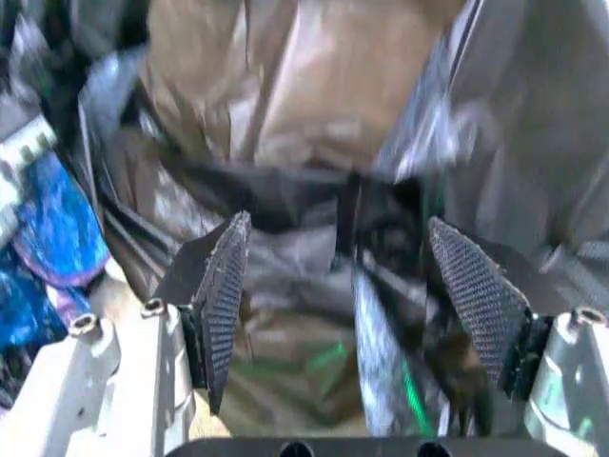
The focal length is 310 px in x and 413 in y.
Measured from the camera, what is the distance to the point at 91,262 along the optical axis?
1.761 feet

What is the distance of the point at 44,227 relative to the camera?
1.663 feet

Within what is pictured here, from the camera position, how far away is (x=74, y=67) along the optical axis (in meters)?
0.196

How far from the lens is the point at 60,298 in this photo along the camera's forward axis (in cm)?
53.7

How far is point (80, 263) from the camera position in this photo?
0.531 meters

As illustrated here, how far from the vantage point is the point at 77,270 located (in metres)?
0.531

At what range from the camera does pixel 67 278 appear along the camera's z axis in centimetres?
53.0

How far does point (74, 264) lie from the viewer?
0.528m

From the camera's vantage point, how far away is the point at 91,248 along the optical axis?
0.534 meters
